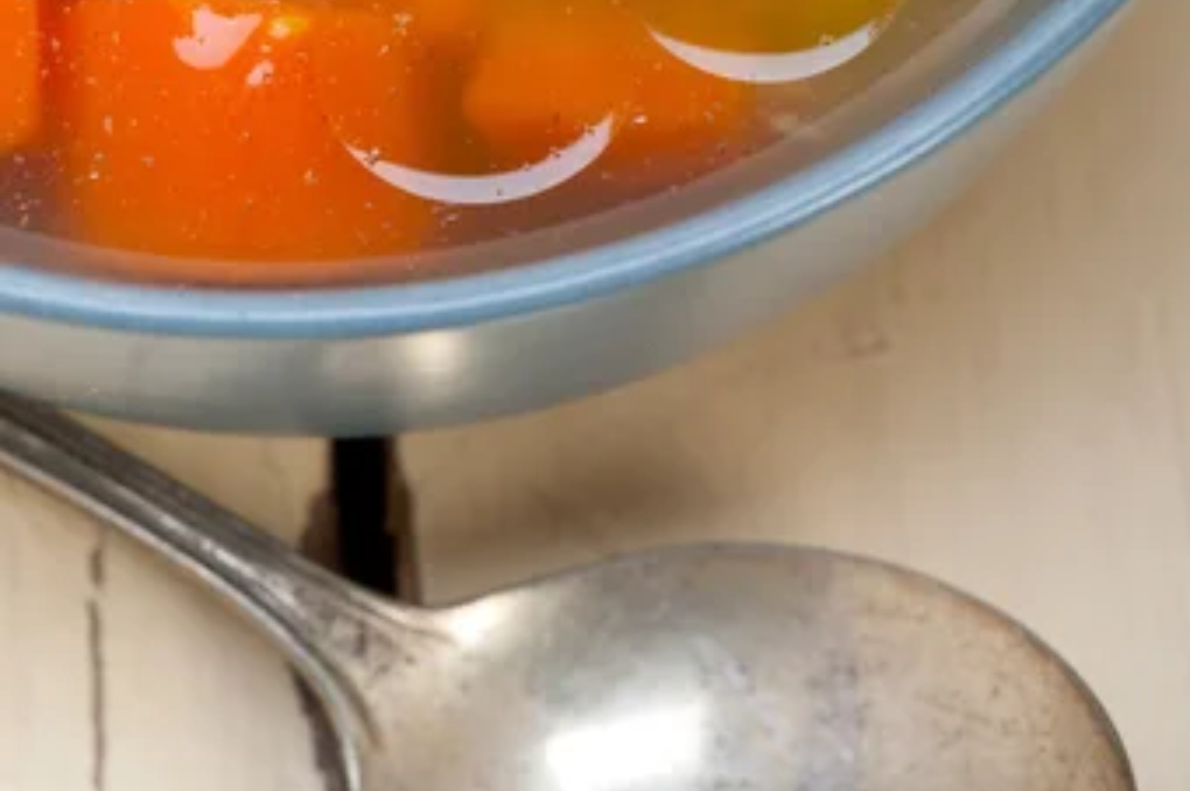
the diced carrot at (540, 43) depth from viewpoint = 25.9cm
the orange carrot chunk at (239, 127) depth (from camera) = 25.3cm
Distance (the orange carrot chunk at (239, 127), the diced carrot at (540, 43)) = 1.8cm
